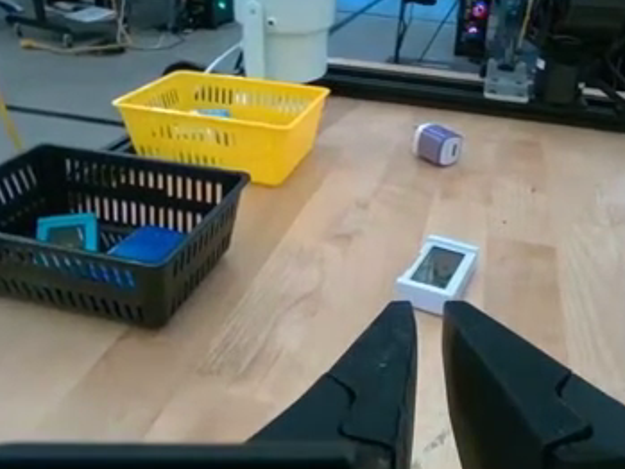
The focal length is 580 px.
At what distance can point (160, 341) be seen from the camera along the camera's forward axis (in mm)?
318

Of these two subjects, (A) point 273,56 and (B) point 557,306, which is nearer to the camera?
(B) point 557,306

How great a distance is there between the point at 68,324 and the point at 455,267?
0.734 ft

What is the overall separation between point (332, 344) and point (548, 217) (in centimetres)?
22.6

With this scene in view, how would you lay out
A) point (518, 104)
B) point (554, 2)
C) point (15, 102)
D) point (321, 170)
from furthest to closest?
point (15, 102), point (518, 104), point (554, 2), point (321, 170)

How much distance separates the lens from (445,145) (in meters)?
0.51

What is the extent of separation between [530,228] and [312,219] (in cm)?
16.5

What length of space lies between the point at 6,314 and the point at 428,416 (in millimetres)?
236

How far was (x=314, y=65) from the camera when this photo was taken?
2.027ft

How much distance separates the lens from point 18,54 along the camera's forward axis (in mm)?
3773

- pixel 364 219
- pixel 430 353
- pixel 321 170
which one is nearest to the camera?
pixel 430 353

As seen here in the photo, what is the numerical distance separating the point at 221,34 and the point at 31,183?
3842mm

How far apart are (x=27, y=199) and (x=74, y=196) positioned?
0.03m

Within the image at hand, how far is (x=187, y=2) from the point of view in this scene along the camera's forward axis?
385.2cm

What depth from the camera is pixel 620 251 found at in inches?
15.64

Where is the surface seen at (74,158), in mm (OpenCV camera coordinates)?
(-157, -51, 401)

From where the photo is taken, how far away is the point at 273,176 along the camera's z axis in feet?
1.54

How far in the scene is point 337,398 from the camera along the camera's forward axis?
0.07 metres

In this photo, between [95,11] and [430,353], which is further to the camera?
[95,11]

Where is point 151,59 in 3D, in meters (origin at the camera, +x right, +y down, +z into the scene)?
(-0.989, -1.086, 3.684)

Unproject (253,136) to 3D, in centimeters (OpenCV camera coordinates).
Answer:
(-4.4, -7.5, 45.3)

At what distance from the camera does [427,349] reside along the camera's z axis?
1.021 feet

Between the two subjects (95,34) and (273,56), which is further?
(95,34)
